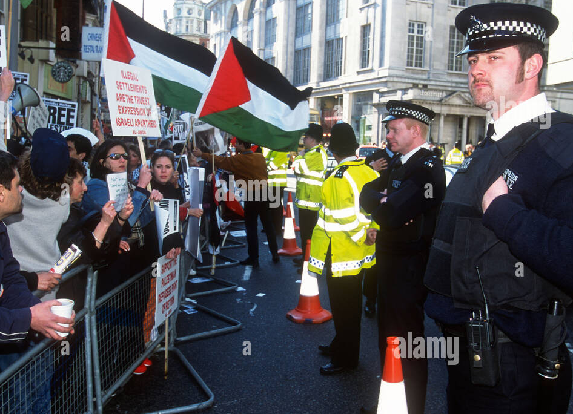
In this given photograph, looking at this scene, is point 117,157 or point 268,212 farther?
point 268,212

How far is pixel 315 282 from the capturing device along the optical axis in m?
6.42

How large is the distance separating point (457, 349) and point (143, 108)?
3.38 metres

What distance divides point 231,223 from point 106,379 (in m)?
10.1

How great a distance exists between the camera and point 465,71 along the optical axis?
141 ft

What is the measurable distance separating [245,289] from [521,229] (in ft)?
20.1

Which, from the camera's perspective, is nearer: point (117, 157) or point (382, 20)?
point (117, 157)

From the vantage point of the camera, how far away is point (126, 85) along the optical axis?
14.6ft

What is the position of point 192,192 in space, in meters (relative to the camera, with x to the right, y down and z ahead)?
(-1.34, -0.21, 7.69)

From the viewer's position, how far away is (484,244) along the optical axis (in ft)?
6.86

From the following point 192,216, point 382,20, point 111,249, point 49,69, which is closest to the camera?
point 111,249

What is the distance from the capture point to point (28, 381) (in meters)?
2.72

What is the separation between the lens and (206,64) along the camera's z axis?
20.5 feet

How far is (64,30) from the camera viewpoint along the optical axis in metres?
13.7

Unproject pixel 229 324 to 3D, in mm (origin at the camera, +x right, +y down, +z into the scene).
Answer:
(-648, 1330, 6120)

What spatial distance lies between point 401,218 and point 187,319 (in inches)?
135

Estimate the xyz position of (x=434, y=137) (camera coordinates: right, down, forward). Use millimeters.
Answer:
(11125, -5266, 42412)

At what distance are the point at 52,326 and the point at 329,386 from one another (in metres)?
2.70

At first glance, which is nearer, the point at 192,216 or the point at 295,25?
the point at 192,216

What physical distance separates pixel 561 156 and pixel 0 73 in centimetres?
472

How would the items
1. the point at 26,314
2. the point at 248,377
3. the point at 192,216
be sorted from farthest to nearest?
1. the point at 192,216
2. the point at 248,377
3. the point at 26,314

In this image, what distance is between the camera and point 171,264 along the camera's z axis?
4788 millimetres

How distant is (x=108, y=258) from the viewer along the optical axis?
13.0 ft
